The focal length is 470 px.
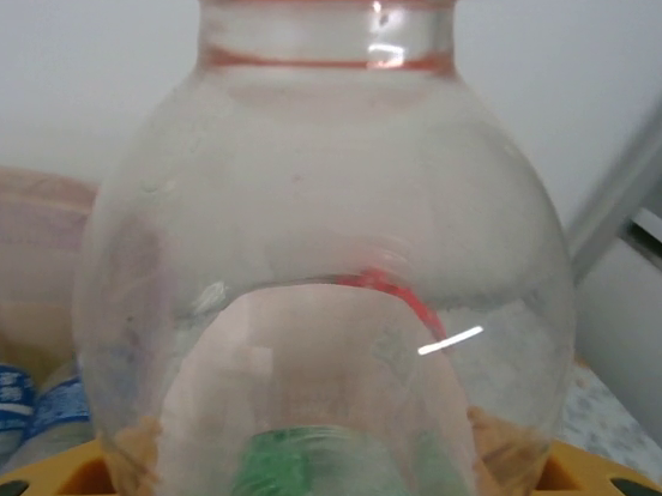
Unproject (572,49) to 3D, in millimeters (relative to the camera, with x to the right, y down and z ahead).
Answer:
(295, -243, 591)

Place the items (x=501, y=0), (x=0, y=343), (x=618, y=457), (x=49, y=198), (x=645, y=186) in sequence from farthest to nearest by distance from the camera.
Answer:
(x=645, y=186) > (x=618, y=457) > (x=501, y=0) > (x=0, y=343) > (x=49, y=198)

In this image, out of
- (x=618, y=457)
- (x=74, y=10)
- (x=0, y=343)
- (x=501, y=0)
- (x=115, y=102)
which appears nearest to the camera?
(x=0, y=343)

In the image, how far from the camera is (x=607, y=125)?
0.71 metres

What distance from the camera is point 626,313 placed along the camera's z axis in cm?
84.9

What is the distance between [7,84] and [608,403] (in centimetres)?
85.3

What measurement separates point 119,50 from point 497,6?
388 mm

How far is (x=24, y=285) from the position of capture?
0.951 feet

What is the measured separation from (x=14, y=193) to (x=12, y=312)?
8.5 cm

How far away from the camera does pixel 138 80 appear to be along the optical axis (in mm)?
426

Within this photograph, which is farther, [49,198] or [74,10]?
[74,10]

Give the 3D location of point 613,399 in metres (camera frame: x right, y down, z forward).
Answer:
(0.428, 0.230, 0.730)

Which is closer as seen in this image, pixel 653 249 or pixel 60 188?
pixel 60 188

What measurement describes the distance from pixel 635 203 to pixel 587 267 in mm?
128

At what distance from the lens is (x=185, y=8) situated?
1.323 feet

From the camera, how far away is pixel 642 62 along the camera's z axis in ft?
2.14

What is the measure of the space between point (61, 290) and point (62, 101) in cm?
20.9

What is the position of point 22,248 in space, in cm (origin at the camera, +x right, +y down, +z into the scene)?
(-18.8, 0.0, 27.6)

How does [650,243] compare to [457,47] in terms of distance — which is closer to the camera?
[457,47]

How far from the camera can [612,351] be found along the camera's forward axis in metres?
0.87

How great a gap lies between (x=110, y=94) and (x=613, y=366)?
0.91 meters

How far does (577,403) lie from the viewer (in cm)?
69.9

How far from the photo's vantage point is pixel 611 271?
2.870 ft
